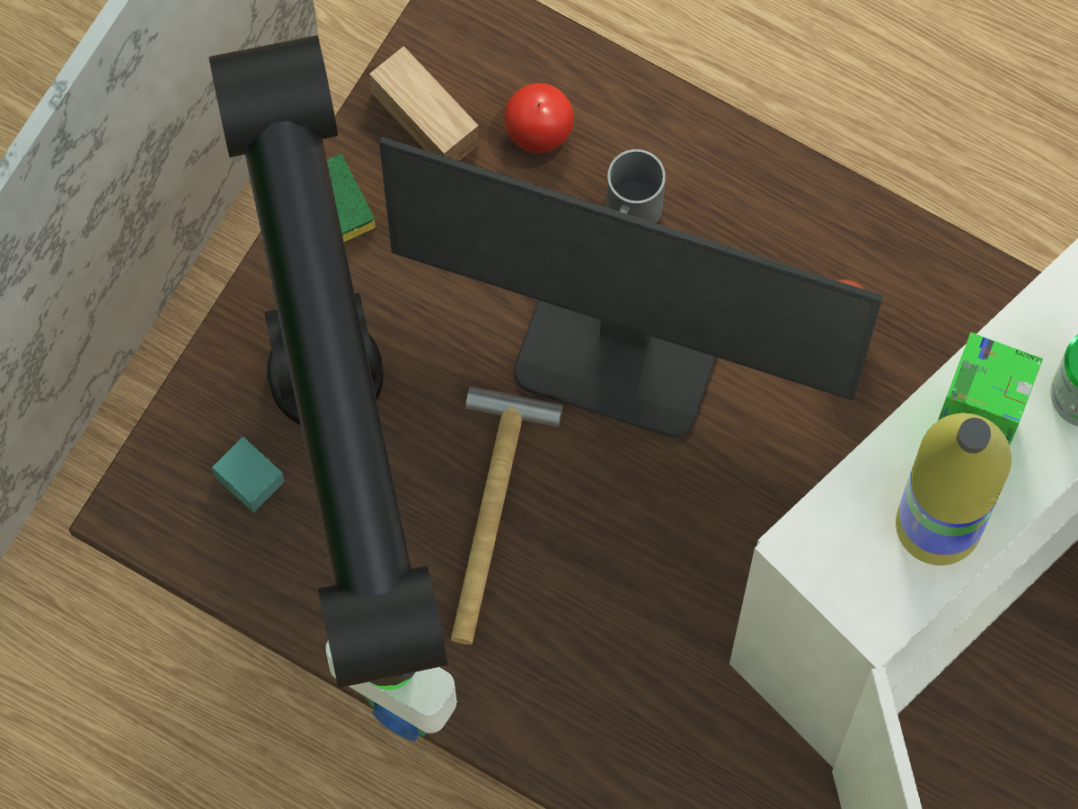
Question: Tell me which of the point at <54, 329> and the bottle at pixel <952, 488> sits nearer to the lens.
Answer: bottle at pixel <952, 488>

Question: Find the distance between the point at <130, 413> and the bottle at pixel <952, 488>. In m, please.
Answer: 1.75

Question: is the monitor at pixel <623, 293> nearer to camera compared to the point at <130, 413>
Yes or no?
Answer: Yes.

